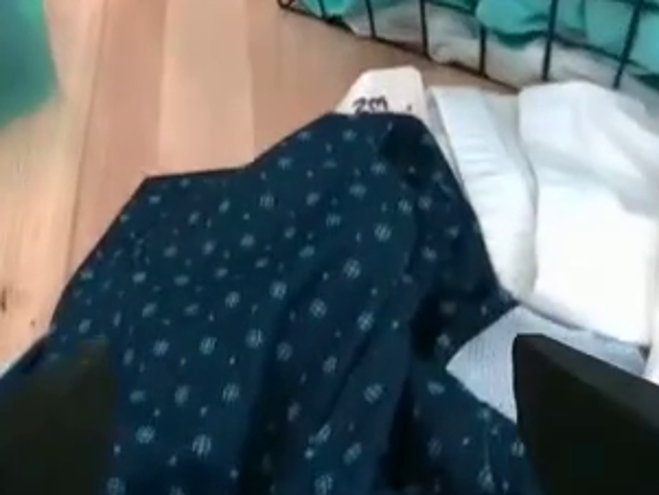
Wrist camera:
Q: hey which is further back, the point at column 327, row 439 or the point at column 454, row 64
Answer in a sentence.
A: I'd go with the point at column 454, row 64.
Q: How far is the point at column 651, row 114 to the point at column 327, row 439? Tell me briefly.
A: About 19.3 cm, straight-line.
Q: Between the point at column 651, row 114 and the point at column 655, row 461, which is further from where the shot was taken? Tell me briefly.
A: Probably the point at column 651, row 114.
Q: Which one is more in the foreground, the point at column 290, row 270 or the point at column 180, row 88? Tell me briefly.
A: The point at column 290, row 270, I think.
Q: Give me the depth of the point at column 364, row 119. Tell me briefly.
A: Looks like 25.4 cm.
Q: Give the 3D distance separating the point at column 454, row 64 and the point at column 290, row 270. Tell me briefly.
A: Around 17.8 cm.
